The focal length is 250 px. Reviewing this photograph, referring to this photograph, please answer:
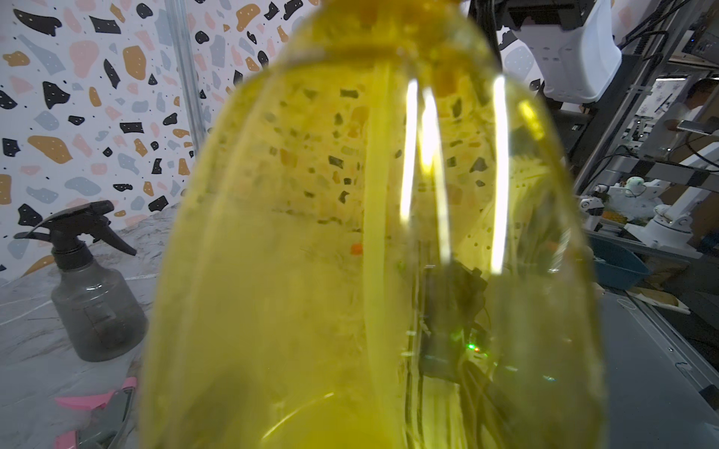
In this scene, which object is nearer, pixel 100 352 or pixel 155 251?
pixel 100 352

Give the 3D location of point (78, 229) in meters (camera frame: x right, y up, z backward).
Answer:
(-0.329, 0.005, -0.297)

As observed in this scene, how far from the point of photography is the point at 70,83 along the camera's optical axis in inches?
19.11

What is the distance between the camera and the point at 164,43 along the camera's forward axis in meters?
0.63

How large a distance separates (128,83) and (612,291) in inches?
52.70

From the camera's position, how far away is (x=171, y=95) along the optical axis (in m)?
0.68

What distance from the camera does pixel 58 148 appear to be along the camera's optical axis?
48.7 centimetres

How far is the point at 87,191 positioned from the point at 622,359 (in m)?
1.18

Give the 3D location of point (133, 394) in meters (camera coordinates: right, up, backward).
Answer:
(-0.290, -0.196, -0.327)

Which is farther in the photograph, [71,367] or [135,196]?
[135,196]

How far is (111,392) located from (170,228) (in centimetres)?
39.5

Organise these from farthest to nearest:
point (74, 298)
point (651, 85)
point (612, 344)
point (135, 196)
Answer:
point (135, 196) → point (612, 344) → point (651, 85) → point (74, 298)

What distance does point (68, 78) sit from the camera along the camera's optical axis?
48.1 centimetres

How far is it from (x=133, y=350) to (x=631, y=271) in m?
1.11

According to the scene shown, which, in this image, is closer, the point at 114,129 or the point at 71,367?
the point at 71,367

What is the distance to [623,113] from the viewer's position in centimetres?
49.2

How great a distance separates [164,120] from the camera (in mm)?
682

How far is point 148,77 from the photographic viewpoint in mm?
615

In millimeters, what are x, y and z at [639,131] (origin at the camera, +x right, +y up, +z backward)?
(577, 196, -510)

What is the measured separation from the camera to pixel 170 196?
75.4cm

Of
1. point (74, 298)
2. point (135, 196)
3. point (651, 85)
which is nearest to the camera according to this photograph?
point (74, 298)

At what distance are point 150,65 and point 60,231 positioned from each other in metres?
0.53

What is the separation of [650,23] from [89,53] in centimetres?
106.5
